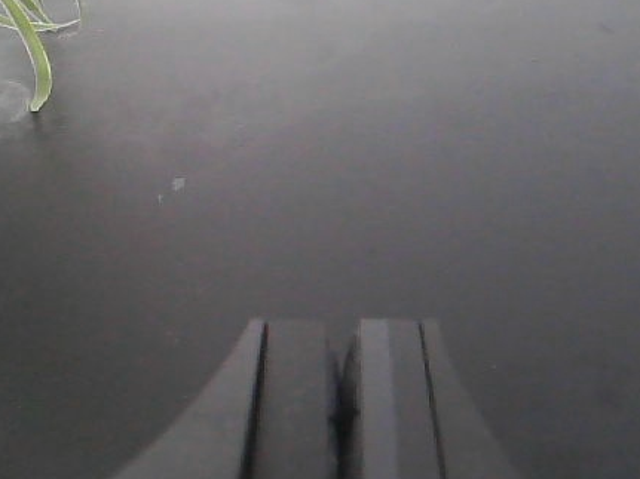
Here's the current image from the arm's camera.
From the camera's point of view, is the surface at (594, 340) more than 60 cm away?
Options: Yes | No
No
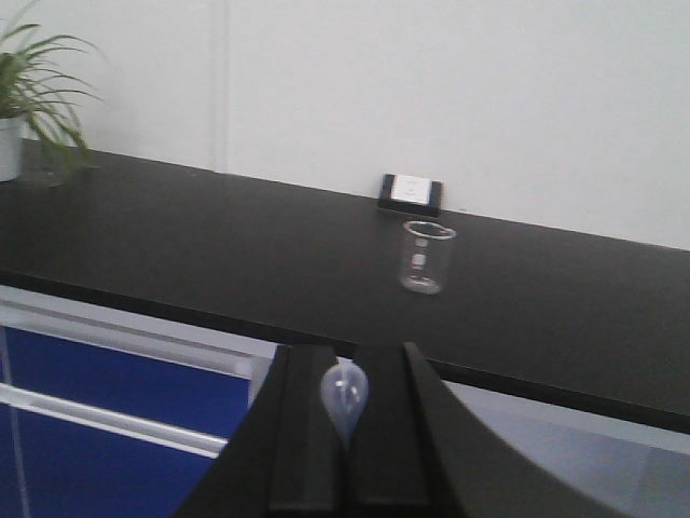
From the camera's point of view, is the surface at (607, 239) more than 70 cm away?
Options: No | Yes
Yes
